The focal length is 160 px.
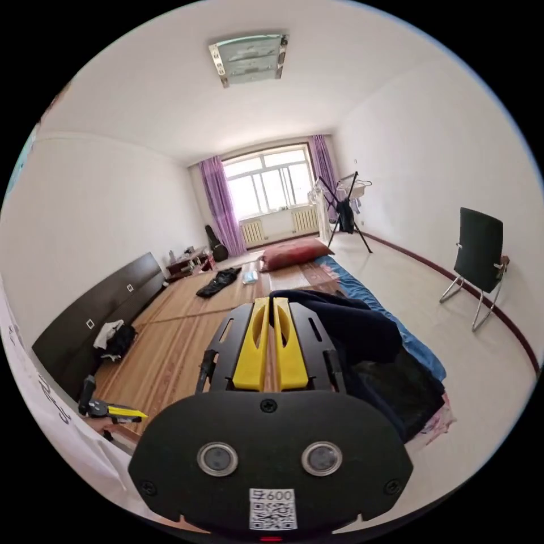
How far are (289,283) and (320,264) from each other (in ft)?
1.321

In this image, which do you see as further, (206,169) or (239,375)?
(206,169)

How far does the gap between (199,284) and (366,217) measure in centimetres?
380.6

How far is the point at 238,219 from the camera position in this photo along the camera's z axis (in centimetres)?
444.1

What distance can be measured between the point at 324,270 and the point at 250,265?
35.94 inches

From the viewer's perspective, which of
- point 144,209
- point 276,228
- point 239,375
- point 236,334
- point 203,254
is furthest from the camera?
point 276,228

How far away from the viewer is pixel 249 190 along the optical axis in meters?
4.205

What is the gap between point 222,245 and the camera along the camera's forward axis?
4.441 m

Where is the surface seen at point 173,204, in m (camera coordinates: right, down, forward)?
(-2.319, -1.720, 3.052)

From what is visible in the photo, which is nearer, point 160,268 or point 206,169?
point 160,268

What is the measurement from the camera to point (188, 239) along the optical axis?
11.516ft

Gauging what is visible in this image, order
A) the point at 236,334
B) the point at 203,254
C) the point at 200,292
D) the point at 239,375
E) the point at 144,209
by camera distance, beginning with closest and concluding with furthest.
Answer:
the point at 239,375 < the point at 236,334 < the point at 200,292 < the point at 144,209 < the point at 203,254

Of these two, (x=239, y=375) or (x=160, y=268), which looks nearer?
(x=239, y=375)

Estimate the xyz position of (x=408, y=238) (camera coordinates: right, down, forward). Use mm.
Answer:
(2445, -710, 2192)

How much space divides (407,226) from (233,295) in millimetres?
3044

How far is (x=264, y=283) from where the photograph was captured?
1454 millimetres

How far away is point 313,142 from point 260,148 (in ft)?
4.832

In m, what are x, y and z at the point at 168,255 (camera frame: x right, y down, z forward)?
(-2.050, -0.453, 2.710)

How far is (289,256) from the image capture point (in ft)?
5.440

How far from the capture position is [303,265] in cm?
158.5

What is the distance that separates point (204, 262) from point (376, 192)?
385.5 cm

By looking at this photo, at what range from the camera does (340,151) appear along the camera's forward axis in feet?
10.326

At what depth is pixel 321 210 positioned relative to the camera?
321.2 cm
